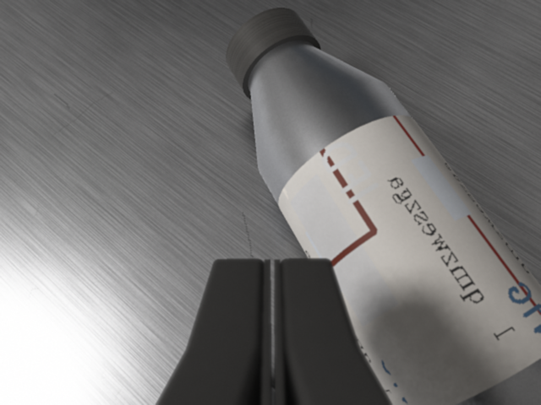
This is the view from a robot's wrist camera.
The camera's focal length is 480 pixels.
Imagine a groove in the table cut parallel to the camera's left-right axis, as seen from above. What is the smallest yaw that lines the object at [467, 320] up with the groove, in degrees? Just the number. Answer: 62
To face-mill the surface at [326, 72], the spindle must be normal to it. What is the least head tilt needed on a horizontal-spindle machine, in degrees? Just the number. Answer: 65
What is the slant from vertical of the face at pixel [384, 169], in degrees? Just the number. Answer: 89
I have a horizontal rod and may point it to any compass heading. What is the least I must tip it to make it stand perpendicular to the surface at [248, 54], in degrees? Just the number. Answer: 49
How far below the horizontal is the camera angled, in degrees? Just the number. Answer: 68
